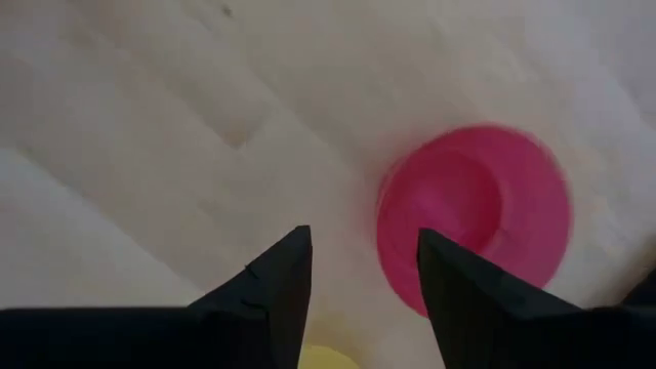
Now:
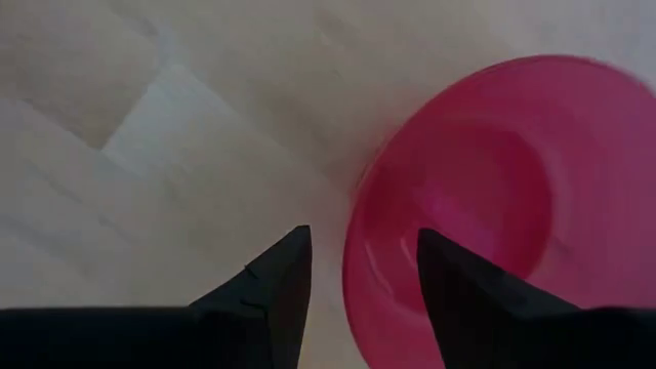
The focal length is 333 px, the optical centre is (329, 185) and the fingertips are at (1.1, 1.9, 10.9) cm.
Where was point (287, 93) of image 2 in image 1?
[340, 121]
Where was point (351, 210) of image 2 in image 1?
[378, 204]
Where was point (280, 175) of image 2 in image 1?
[333, 171]
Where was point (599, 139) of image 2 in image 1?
[529, 169]
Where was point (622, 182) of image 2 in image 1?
[543, 197]
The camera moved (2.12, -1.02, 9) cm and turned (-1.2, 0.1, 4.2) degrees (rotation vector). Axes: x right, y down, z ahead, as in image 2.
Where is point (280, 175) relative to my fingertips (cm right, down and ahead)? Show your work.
Match in image 1: (333, 171)
Lens distortion: small
Corrected for the turn = (333, 171) rotated by (1.2, -0.1, -4.2) degrees = (331, 164)
Parallax in x = 331 - 280 = 51 px
Pixels from centre = 331 - 329 = 2 px
Depth = (focal length * move right - pixels from centre * move ahead) / parallax = (333 * 2.12 - 2 * 9) / 51 = (705.96 - 18) / 51 = 687.96 / 51 = 13.5 cm
Right of the camera = (x - centre x) * depth / focal length = (280 - 329) * 13.5 / 333 = -2.0 cm
Down from the camera = (y - centre y) * depth / focal length = (175 - 185) * 13.5 / 333 = -0.4 cm
From the fingertips = (right, down, depth) - fingertips = (-2.0, -0.4, 13.5) - (1.1, 1.9, 10.9) = (-3.1, -2.3, 2.6) cm
Would the fingertips close on that exact spot? no
